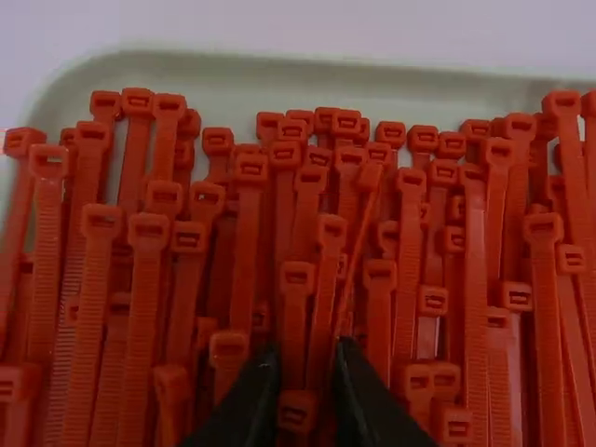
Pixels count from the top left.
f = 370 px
How far off is the tray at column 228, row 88 from the fingertips in each gripper direction? Answer: left by 0.026 m; up by 0.061 m; forward by 0.059 m
